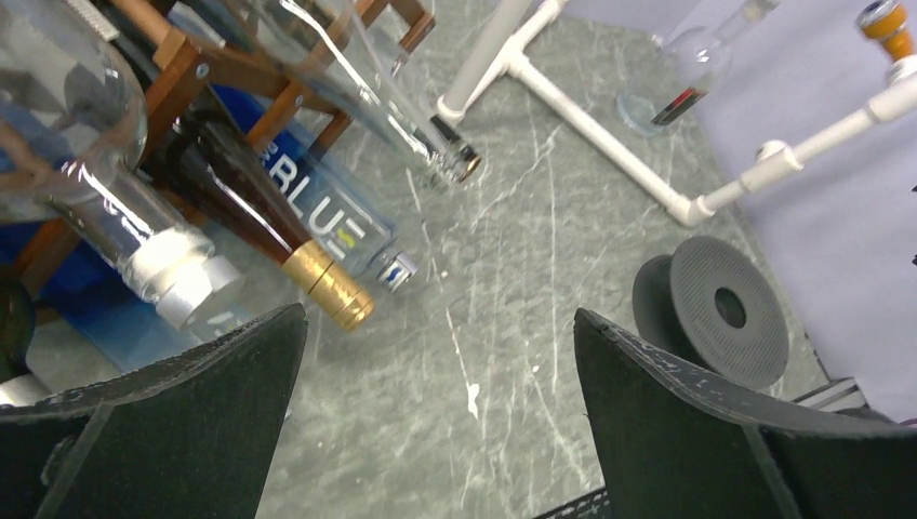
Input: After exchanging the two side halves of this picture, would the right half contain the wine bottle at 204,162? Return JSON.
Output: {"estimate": "yes"}
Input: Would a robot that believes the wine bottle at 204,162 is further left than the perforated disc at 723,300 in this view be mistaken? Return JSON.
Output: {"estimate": "no"}
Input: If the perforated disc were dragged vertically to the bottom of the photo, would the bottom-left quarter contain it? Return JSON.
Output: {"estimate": "no"}
